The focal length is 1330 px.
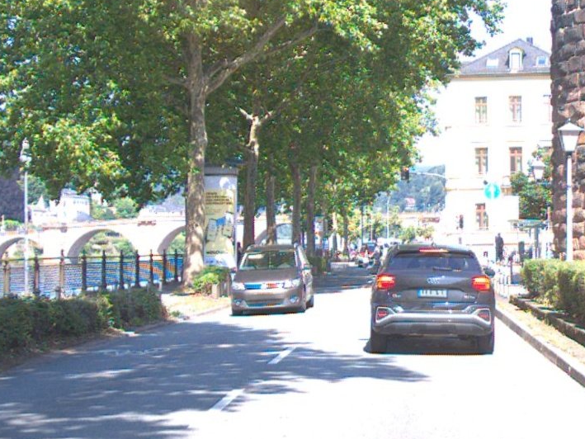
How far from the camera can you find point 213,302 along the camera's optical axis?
3874cm

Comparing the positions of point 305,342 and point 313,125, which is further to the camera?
point 313,125

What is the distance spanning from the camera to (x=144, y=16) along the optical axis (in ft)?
116

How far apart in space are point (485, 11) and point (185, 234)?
11656 mm

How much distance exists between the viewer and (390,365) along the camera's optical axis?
1687 centimetres

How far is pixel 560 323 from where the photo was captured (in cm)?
2127

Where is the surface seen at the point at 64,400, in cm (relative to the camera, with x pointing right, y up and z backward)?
(-229, -175, -1385)

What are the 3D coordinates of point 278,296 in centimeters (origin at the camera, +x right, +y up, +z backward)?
(-32, -175, -3198)

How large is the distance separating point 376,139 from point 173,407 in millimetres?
62083

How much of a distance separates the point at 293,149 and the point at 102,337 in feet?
141

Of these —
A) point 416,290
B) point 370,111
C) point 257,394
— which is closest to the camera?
point 257,394

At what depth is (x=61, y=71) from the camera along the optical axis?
123 feet

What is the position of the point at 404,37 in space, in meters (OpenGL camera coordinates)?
(4.16, 6.42, -49.36)

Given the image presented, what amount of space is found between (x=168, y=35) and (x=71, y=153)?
4.29 m

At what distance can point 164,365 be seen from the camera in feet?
58.1

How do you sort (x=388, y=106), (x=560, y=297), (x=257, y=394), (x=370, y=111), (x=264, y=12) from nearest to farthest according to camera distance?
1. (x=257, y=394)
2. (x=560, y=297)
3. (x=264, y=12)
4. (x=370, y=111)
5. (x=388, y=106)

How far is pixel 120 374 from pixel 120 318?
930 centimetres

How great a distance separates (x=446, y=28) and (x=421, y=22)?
1.28 m

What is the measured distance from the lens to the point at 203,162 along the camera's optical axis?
1635 inches

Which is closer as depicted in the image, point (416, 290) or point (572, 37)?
point (416, 290)

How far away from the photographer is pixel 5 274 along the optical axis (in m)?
33.3

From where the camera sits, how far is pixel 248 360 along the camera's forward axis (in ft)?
59.6

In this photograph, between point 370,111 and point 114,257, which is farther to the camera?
point 370,111
